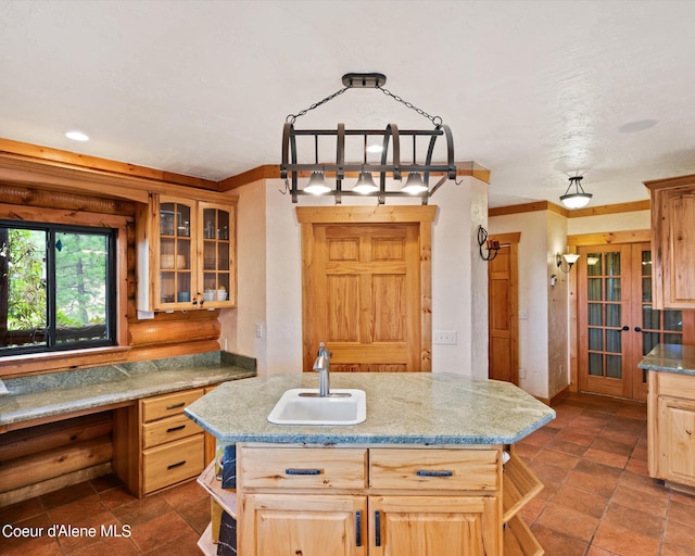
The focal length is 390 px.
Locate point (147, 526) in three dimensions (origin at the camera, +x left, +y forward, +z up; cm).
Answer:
(128, 251, -158)

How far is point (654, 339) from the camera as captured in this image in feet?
15.7

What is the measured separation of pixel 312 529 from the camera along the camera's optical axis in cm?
162

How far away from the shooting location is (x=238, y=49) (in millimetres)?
1662

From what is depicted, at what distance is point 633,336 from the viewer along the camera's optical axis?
194 inches

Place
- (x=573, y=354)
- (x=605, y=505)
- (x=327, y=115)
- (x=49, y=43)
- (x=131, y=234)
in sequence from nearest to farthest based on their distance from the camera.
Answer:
(x=49, y=43), (x=327, y=115), (x=605, y=505), (x=131, y=234), (x=573, y=354)

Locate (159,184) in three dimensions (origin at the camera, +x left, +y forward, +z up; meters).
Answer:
(1.50, 3.12, 0.75)

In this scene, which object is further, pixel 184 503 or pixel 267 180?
pixel 267 180

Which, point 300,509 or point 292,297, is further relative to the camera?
point 292,297

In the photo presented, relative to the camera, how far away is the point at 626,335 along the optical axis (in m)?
4.99

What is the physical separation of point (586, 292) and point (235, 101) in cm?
507

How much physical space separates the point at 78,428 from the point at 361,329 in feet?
7.70

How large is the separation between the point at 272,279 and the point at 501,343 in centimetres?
336

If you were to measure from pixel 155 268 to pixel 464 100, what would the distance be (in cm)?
257

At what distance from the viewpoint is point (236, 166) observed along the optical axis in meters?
3.35

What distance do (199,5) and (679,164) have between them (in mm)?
3781

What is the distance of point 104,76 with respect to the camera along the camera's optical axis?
1.87 meters

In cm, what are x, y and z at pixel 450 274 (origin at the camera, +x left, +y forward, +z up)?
(-86, 328, 3)

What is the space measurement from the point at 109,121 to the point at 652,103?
10.3 feet

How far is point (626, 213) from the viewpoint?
488cm

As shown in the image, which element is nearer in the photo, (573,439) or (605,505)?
(605,505)

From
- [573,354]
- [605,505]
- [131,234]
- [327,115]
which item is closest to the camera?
[327,115]

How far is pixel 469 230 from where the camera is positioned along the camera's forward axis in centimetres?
324
